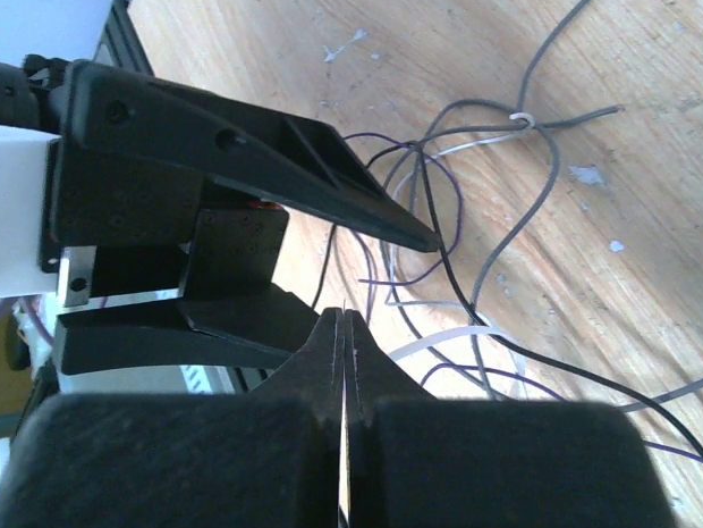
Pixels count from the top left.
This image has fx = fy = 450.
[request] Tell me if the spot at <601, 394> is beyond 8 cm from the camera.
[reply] yes
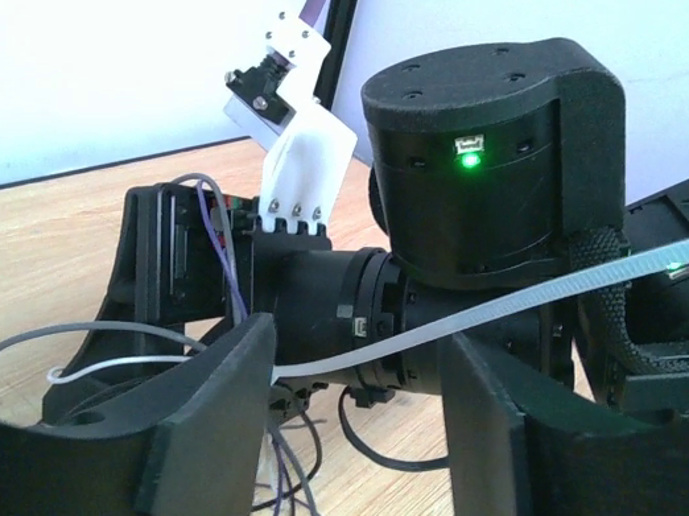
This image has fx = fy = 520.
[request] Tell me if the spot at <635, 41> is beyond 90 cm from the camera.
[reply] no
